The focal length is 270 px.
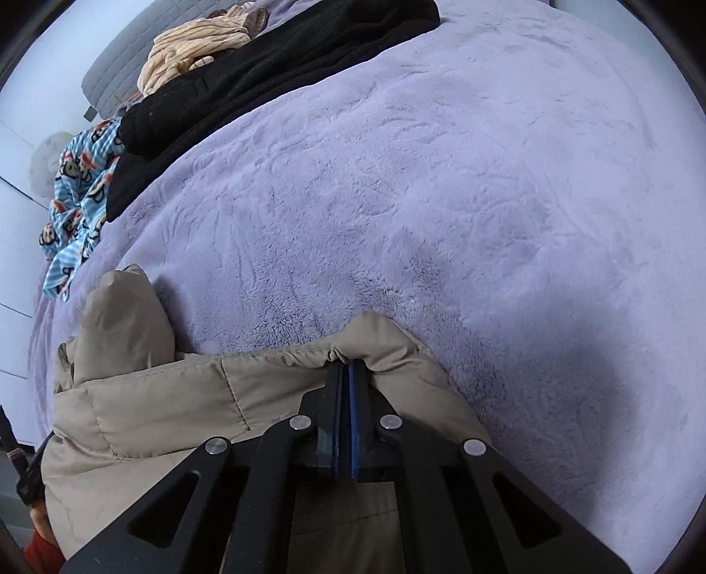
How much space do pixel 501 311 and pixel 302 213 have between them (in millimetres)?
102

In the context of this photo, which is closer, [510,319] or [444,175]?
[510,319]

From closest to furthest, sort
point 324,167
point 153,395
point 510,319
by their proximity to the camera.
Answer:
point 510,319 < point 153,395 < point 324,167

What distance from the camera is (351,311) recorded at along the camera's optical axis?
0.111m

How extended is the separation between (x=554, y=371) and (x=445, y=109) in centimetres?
14.9

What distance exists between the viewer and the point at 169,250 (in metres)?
0.174

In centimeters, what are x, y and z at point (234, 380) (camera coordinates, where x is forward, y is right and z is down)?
(10.9, -4.8, 3.4)

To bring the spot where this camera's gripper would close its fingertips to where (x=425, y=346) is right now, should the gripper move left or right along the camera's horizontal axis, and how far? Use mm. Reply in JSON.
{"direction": "right", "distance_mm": 28}

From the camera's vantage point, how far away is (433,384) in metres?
0.085

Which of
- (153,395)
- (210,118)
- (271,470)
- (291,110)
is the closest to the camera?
(271,470)

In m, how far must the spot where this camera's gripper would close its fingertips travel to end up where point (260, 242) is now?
0.082

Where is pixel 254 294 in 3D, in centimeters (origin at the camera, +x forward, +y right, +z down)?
(12.8, -4.4, -0.4)

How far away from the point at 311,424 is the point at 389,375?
0.111 ft

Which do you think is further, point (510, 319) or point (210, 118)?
point (210, 118)

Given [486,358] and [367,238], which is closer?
[486,358]

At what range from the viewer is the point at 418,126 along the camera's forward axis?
12.6 cm

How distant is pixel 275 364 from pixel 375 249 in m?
0.063

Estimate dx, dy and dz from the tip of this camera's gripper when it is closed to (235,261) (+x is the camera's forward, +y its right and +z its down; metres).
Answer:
(0.009, -0.060, -0.059)

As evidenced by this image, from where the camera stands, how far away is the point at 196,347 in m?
0.137

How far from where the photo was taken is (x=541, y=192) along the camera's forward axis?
0.292 feet

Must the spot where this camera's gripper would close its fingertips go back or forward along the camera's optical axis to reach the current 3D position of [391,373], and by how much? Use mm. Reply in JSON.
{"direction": "back", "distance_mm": 36}

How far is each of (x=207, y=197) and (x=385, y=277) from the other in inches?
5.91

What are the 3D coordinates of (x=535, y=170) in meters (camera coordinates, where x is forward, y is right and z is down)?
(0.093, 0.089, -0.062)

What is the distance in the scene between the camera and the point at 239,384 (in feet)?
0.359

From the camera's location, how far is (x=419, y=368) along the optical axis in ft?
0.291

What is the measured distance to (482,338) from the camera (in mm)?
86

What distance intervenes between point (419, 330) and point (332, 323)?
0.036 m
